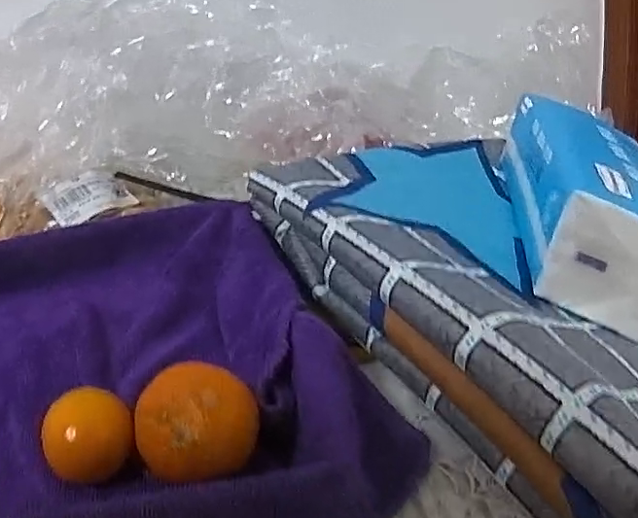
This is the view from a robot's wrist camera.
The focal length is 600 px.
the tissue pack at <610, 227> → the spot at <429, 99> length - 26cm
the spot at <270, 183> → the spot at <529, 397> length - 17cm
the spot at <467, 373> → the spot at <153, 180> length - 24cm
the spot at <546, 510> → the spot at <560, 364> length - 5cm
